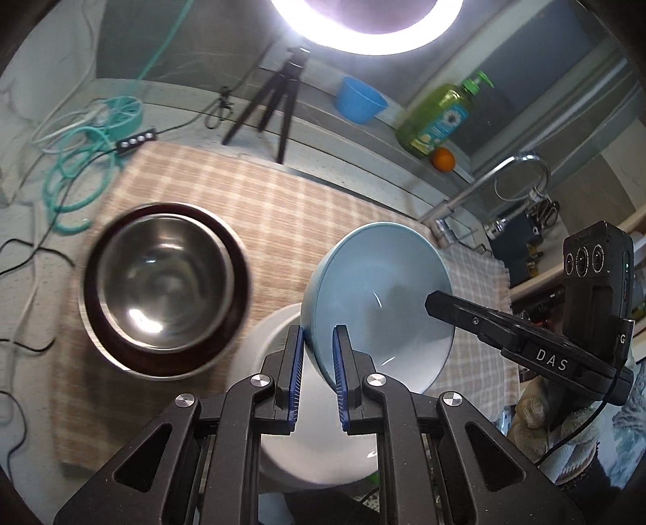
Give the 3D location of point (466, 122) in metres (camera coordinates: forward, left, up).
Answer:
(0.561, -0.453, 0.447)

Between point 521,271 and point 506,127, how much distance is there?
0.48 meters

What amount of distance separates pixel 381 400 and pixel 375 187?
52.7 centimetres

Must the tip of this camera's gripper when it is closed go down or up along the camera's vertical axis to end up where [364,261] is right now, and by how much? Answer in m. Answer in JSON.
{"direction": "up", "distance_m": 0.039}

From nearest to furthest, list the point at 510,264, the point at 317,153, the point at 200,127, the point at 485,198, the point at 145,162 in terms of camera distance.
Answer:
the point at 145,162 → the point at 200,127 → the point at 317,153 → the point at 510,264 → the point at 485,198

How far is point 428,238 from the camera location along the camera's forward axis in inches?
19.26

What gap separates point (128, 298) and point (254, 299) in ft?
0.44

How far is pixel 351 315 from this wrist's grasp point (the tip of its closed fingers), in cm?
3.4

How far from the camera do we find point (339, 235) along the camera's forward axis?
36.0 centimetres

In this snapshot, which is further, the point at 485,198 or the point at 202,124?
the point at 485,198

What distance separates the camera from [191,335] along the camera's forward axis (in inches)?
6.45

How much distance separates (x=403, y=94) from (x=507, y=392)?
0.83 meters

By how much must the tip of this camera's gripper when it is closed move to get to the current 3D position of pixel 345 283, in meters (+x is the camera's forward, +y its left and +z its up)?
(0.023, -0.016, 0.025)

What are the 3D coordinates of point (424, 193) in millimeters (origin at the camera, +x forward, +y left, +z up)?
(610, -289, 205)

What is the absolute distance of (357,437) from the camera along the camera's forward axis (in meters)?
0.22

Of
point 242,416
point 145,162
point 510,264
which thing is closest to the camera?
point 242,416

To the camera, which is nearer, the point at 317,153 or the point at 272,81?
the point at 272,81

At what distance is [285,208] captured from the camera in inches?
13.12

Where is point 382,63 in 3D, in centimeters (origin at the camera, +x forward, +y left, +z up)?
(41.3, -14.6, 47.2)

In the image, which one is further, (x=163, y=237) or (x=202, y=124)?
(x=202, y=124)

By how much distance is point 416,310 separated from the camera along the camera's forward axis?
6.58 inches

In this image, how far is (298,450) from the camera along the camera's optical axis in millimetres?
179

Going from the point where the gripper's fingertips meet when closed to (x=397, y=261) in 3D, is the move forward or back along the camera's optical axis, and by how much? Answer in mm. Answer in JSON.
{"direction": "forward", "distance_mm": 31}

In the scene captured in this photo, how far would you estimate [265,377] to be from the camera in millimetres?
79

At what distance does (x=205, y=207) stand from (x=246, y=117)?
0.18 metres

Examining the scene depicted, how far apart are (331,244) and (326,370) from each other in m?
0.24

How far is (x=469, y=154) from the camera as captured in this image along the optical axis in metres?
0.68
